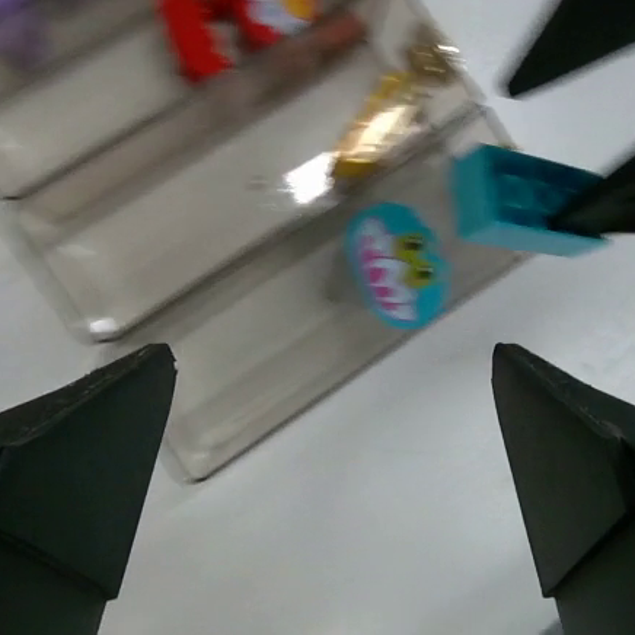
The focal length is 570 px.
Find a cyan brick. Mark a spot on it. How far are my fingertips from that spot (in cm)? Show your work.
Where the fingertips would meet: pixel (328, 355), depth ≈ 14.9 cm
Cyan brick: pixel (514, 201), depth ≈ 20.6 cm
Ahead = object depth - fingertip depth = 20.6 - 14.9 = 5.7 cm
Right of the fingertips ≈ 6.5 cm
Down from the fingertips ≈ -4.9 cm
Total distance = sqrt(ahead^2 + right^2 + down^2) = sqrt(5.7^2 + 6.5^2 + (-4.9)^2) = 9.9 cm
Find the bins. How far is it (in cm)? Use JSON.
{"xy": [216, 373], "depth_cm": 32.5}
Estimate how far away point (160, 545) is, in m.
0.32
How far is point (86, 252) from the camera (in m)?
0.32
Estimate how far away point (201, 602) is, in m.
0.32
